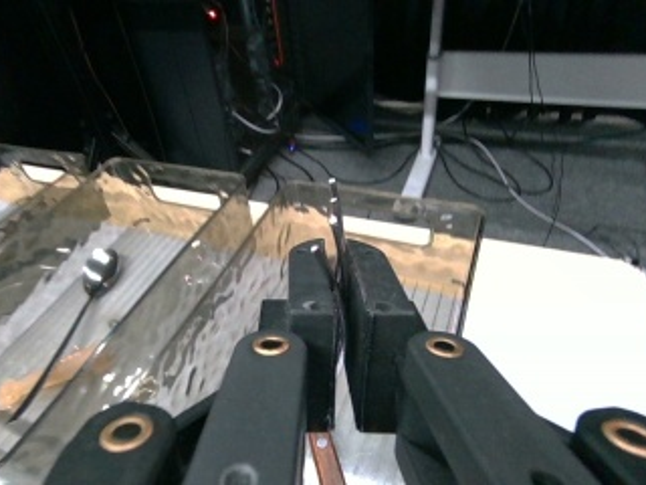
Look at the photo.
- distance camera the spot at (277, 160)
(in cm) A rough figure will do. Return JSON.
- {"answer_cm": 181}
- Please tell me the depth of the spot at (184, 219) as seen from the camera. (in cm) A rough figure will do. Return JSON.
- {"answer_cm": 43}
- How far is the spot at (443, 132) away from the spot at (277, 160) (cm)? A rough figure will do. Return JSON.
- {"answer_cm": 67}
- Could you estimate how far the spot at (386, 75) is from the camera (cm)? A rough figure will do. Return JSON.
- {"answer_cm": 197}
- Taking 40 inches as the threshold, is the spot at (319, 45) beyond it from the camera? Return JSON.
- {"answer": true}
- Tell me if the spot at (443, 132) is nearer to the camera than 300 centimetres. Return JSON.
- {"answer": true}
